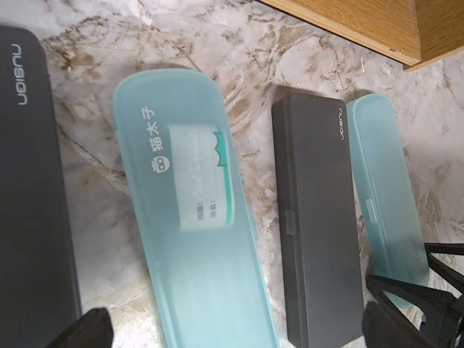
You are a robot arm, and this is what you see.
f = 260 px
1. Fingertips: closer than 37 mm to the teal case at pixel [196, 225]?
no
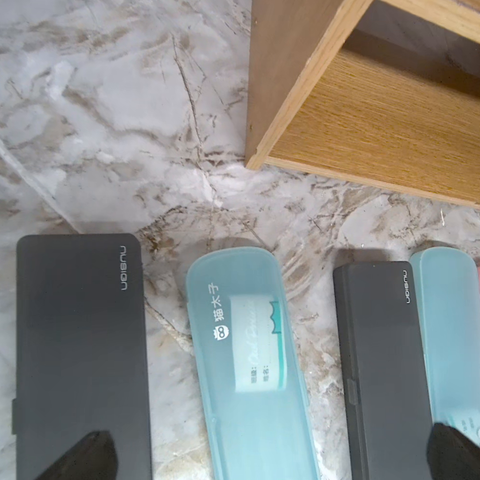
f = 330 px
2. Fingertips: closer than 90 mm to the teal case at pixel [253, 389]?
no
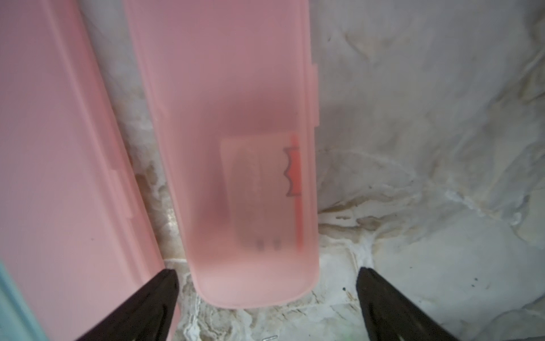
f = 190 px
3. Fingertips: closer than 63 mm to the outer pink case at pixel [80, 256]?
no
